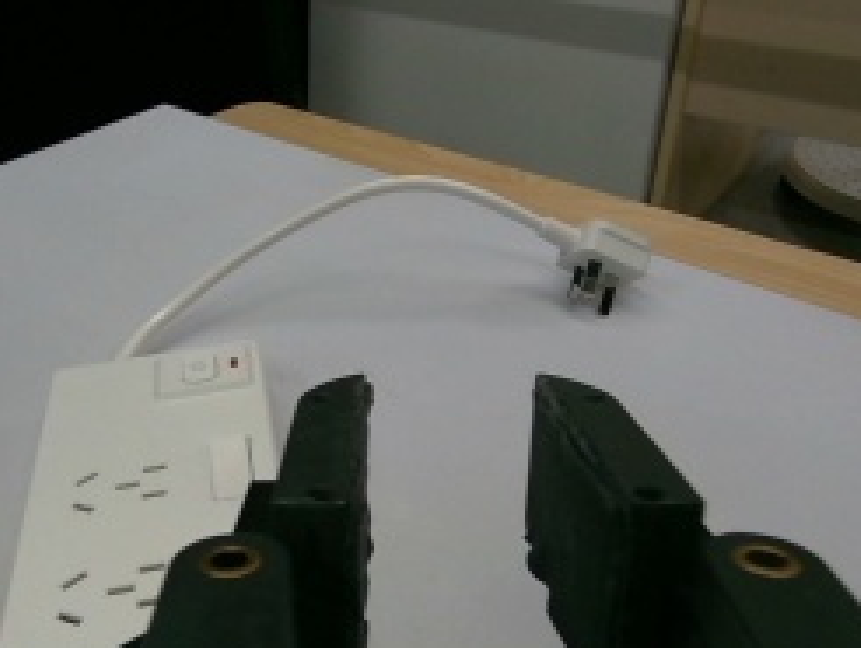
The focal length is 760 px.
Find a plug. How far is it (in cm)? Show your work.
Location: (603, 250)
Opposite edges: (599, 221), (610, 311)
Size in pixels = √((610 − 599)² + (311 − 221)²) = 91 px
Actual size ≈ 4.4 cm
Depth = focal length × actual size ÷ size in pixels = 760 × 4.4 ÷ 91 = 36.7 cm
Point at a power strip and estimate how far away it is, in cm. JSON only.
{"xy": [155, 439], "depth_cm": 27.4}
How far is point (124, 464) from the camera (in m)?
0.27
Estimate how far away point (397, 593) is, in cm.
24.8
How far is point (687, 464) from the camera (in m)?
0.29
